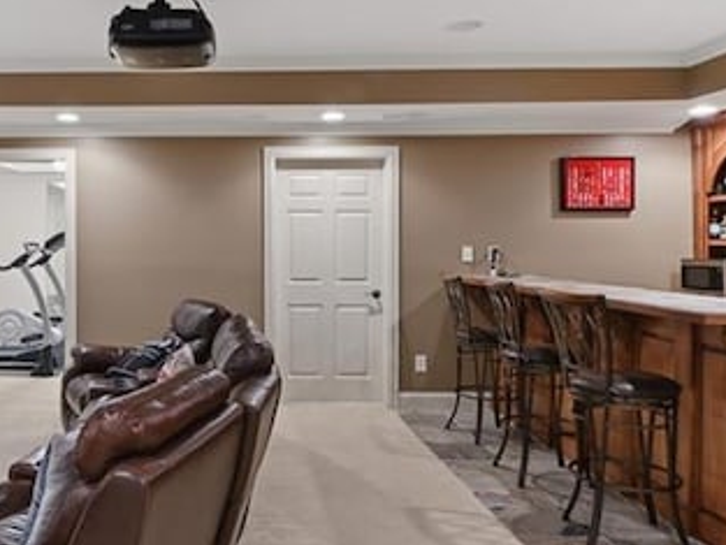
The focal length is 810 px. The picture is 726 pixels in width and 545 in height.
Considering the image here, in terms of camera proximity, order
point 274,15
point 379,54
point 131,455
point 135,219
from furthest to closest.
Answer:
point 135,219, point 379,54, point 274,15, point 131,455

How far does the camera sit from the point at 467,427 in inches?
243

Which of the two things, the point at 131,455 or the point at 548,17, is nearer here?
the point at 131,455

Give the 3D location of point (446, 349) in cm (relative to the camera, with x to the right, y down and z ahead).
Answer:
(66, 65, 701)

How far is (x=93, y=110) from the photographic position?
5.55 m

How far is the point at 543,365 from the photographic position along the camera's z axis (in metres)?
4.80

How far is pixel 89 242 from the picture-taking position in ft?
21.5

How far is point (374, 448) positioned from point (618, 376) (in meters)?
2.06

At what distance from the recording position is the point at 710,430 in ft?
12.6

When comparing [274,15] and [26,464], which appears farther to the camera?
[274,15]

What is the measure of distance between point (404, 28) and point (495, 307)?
5.98 feet

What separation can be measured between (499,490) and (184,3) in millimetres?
3079

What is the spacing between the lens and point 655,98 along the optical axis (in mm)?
6013

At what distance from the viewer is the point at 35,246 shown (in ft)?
28.5

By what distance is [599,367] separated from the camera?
3997mm

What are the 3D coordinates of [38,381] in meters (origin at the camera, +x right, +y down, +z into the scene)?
(-3.29, 1.11, 7.79)

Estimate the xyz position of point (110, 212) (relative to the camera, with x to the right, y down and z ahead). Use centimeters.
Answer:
(-212, -51, 658)

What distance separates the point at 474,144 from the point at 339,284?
1.59m

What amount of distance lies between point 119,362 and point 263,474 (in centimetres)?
119

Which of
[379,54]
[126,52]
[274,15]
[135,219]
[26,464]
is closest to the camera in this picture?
[26,464]

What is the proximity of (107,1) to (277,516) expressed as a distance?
2.77m

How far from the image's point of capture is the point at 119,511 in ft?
5.55
